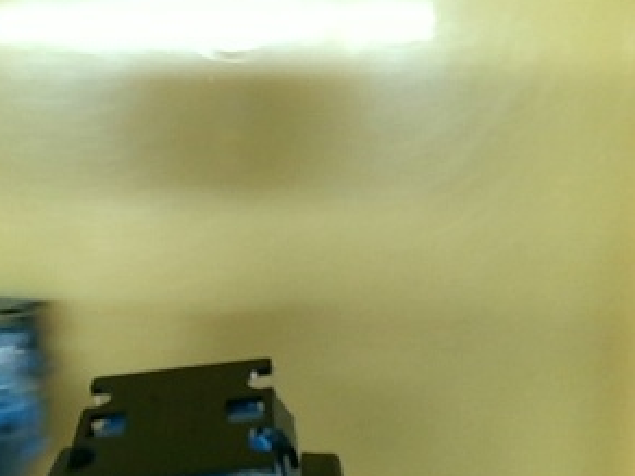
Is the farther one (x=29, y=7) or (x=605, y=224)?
(x=605, y=224)

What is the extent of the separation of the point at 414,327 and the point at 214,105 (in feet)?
0.241

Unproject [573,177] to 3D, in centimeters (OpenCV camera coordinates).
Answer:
(6.1, -1.5, 20.7)

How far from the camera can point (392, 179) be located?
20.4 cm

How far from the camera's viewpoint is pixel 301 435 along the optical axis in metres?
0.215

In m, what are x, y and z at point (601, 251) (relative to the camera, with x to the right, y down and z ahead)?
(0.069, 0.003, 0.212)

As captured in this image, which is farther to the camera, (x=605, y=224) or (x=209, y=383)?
(x=605, y=224)

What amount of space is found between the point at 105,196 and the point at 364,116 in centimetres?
6.5

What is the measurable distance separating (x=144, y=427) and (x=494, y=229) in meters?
0.106

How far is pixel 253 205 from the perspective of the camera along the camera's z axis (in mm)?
203

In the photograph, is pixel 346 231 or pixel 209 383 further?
pixel 346 231

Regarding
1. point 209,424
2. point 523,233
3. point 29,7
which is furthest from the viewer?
point 523,233

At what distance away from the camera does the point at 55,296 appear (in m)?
0.204

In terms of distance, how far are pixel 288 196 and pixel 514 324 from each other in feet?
0.213

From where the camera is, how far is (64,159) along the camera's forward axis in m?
0.197

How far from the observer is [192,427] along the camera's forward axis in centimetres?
13.7

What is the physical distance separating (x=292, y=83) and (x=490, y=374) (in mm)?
88

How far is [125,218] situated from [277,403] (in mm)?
75

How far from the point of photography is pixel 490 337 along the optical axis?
0.214 metres

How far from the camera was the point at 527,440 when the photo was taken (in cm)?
22.0

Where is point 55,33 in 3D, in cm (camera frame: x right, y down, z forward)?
(-6.1, -4.8, 19.1)

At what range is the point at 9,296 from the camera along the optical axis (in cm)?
20.3

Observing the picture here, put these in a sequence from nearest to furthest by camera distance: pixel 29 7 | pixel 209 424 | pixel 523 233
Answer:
pixel 209 424 → pixel 29 7 → pixel 523 233
